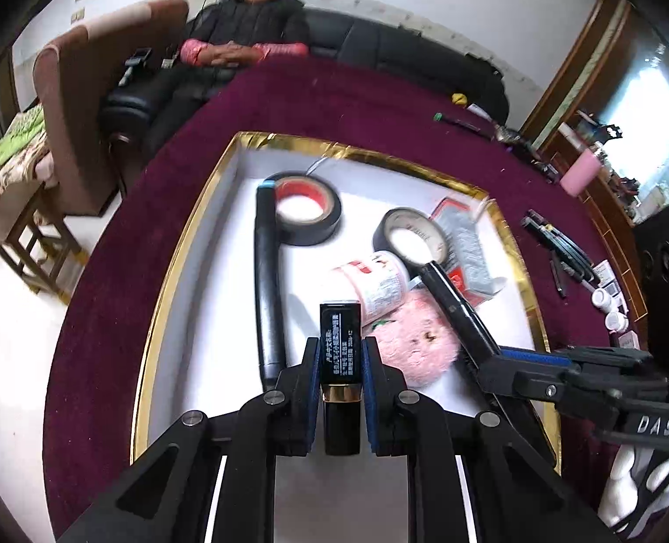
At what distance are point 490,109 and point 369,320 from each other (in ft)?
5.39

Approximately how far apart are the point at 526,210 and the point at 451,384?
0.32 m

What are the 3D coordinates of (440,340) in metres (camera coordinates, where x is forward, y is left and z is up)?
(0.134, -0.058, -0.037)

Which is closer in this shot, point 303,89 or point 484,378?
point 484,378

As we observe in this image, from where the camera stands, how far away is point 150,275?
0.458ft

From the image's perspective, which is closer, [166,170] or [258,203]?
[258,203]

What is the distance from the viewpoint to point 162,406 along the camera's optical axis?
3.61 inches

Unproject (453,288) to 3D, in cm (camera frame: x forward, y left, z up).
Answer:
(13.8, -6.6, -0.9)

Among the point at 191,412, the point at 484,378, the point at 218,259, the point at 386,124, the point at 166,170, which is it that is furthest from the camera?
the point at 386,124

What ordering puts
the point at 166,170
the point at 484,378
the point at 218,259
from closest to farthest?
the point at 484,378
the point at 218,259
the point at 166,170

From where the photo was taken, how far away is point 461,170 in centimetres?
31.0

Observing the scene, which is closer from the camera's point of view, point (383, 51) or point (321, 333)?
point (321, 333)

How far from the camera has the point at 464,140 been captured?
0.38 m

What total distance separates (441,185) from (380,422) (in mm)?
203

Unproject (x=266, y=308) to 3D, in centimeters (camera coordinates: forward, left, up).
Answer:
(13.2, 3.4, -1.9)

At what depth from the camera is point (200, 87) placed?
0.70 metres

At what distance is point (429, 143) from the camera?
326mm

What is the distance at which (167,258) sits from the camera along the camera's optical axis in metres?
0.15

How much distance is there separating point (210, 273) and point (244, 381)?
0.07 metres

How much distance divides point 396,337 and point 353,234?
8.8 cm

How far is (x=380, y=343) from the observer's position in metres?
0.13

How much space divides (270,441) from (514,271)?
0.21 metres

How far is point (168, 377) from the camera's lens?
10.2 centimetres
